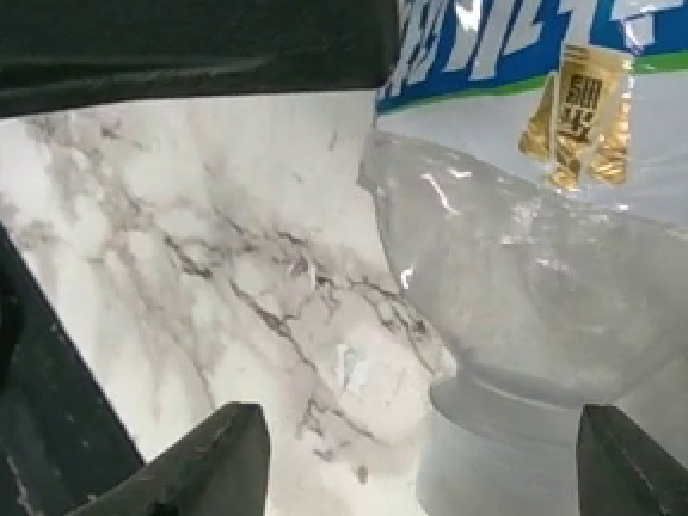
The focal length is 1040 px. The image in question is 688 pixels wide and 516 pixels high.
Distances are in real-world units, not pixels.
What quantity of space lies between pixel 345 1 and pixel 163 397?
247 millimetres

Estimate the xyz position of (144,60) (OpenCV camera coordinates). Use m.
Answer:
(-0.021, -0.021, 0.115)

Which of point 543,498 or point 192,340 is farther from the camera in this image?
point 192,340

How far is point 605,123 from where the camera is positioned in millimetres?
127

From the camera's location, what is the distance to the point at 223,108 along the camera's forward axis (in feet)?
1.032

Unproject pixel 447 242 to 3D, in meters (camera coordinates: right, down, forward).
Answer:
(0.015, -0.002, 0.150)

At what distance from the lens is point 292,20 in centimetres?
10.8

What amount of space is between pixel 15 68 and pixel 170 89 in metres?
0.018

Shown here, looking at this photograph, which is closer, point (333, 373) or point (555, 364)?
point (555, 364)

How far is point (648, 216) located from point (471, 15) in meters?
0.038

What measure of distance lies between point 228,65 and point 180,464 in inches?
1.75

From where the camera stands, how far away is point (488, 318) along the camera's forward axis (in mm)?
149

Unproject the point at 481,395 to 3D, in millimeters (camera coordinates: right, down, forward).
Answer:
(21, 21, 157)

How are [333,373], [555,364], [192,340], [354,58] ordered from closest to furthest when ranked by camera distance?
[354,58] < [555,364] < [333,373] < [192,340]

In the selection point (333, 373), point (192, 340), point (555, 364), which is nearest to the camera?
point (555, 364)

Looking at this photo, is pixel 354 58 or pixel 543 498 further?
pixel 543 498

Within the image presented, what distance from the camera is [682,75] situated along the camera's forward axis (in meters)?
0.123

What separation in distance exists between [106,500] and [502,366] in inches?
2.64

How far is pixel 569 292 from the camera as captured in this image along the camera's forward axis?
0.461 ft

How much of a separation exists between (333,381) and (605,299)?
13.7 centimetres

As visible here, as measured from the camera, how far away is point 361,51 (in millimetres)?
108

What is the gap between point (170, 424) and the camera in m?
0.332

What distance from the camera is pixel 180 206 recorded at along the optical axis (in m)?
0.333
